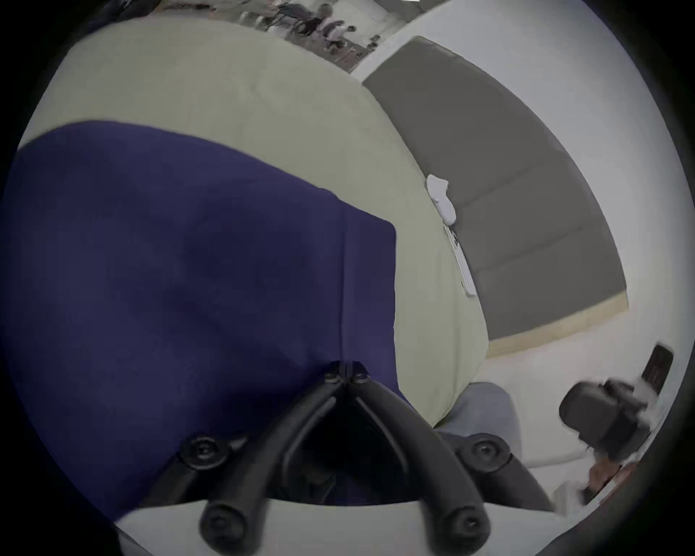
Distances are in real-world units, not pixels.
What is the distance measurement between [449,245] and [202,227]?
42.1cm

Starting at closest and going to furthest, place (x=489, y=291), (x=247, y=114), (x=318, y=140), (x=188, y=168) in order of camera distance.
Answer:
(x=188, y=168)
(x=247, y=114)
(x=318, y=140)
(x=489, y=291)

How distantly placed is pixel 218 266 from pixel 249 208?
0.037 metres

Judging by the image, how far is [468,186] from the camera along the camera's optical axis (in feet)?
1.357

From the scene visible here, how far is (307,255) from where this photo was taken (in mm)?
118

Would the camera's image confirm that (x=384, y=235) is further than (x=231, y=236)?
Yes

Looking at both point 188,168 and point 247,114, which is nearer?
point 188,168

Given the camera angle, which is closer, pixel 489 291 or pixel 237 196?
pixel 237 196

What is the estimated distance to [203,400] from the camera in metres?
0.063

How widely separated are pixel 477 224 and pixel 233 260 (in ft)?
1.617

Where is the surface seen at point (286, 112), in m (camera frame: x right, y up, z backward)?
(-0.074, 0.200, -0.188)

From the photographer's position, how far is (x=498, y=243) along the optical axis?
1.230 feet

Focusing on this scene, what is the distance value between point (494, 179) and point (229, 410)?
56.8 cm

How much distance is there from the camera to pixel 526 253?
328mm

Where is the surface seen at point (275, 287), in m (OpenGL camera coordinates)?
(-0.037, -0.004, -0.101)

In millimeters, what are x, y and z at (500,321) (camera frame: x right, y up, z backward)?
(341, -97, -374)

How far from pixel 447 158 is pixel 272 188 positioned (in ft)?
1.716

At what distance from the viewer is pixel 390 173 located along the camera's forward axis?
315mm

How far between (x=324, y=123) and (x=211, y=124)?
167 mm

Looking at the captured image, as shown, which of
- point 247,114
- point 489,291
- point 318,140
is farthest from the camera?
point 489,291

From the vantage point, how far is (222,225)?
89 millimetres

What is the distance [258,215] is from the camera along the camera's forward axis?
103mm

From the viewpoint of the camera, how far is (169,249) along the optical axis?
6.9 centimetres
